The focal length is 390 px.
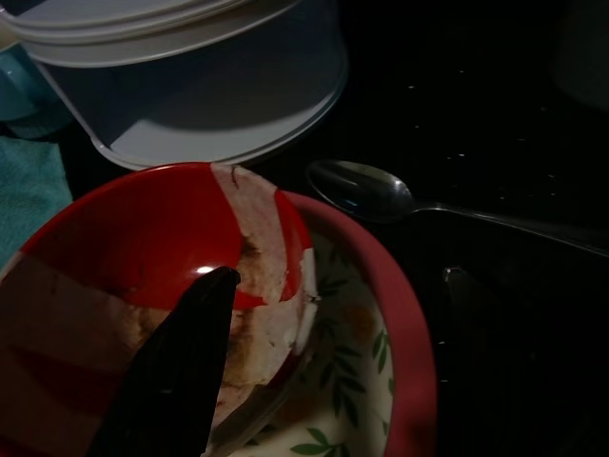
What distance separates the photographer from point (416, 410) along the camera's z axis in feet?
0.476

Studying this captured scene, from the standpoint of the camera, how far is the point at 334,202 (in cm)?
23.3

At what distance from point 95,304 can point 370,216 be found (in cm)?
15.0

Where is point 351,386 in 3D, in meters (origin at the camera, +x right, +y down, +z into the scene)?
(0.018, 0.068, 0.161)

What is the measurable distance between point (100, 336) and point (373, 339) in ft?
0.415

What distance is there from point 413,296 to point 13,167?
32.2cm

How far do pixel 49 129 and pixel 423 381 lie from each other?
1.208ft

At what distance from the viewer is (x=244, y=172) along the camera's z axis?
161mm

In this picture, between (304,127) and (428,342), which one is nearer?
(428,342)

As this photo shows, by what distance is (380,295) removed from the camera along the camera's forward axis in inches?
6.95

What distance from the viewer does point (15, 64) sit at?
30.8cm

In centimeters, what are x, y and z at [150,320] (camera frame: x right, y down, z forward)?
(-7.9, 4.8, 19.3)

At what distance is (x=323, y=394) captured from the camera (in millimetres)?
161

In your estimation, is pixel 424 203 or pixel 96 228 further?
pixel 424 203

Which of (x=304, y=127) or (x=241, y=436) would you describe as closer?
(x=241, y=436)

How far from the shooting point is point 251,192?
0.164m

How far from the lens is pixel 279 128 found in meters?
0.261

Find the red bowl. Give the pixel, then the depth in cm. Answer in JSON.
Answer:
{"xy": [143, 247], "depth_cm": 19.2}
